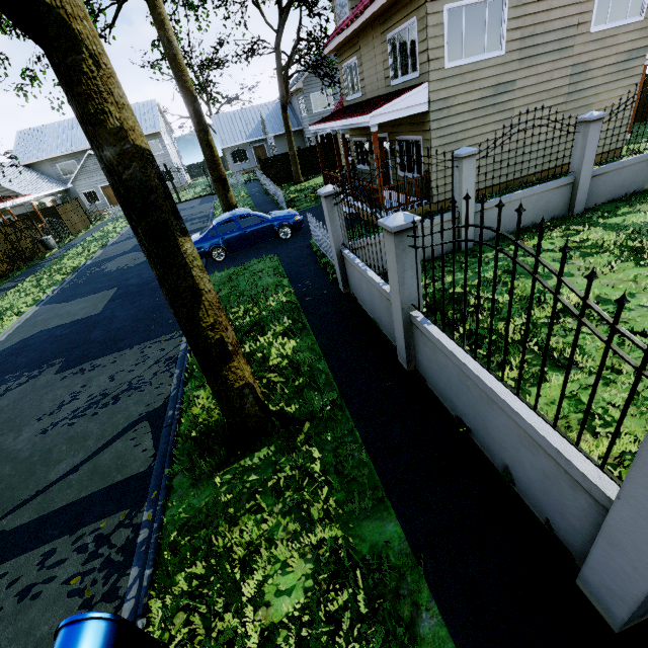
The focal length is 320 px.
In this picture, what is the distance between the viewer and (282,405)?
5312 mm

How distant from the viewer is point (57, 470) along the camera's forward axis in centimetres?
535

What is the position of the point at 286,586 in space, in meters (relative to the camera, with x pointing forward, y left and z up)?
(3.25, 0.38, -2.64)

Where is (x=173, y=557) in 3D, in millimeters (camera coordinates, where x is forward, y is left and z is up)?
(3719, 1726, -2679)

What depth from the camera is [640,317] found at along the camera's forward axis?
16.7 ft

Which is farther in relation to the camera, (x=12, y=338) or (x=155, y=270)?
(x=12, y=338)

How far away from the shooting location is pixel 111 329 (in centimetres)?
964

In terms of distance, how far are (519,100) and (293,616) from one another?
14137mm

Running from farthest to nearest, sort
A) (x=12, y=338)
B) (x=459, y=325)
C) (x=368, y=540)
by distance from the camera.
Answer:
(x=12, y=338), (x=459, y=325), (x=368, y=540)

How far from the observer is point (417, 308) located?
4.58m

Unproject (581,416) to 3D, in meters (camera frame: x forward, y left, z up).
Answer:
(3.98, -3.16, -1.14)

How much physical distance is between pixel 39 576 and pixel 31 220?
86.6 feet

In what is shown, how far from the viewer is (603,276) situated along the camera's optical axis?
6.16 m

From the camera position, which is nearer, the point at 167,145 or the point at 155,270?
the point at 155,270

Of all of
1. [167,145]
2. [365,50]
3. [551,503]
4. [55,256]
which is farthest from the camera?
[167,145]

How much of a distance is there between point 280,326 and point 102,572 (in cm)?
494

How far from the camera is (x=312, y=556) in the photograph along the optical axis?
342 centimetres

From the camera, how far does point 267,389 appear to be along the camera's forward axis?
5801 millimetres

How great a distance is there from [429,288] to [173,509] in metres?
6.26

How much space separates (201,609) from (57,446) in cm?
451

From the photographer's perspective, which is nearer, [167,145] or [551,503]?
[551,503]

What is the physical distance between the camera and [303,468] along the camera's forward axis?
4.31 meters

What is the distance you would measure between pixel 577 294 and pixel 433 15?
35.3 feet
